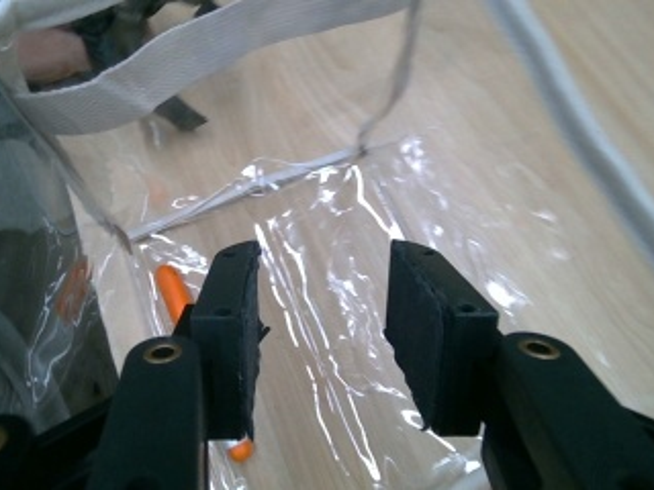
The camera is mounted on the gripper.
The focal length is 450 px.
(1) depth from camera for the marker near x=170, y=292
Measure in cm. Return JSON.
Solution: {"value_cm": 29.2}
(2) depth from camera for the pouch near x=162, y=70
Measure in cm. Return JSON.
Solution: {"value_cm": 18.1}
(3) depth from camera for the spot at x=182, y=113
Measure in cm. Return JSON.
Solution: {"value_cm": 35.3}
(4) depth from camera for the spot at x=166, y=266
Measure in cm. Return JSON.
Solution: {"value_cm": 30.2}
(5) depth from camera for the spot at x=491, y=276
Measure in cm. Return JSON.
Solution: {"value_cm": 33.2}
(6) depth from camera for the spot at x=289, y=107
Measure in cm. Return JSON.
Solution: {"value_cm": 36.8}
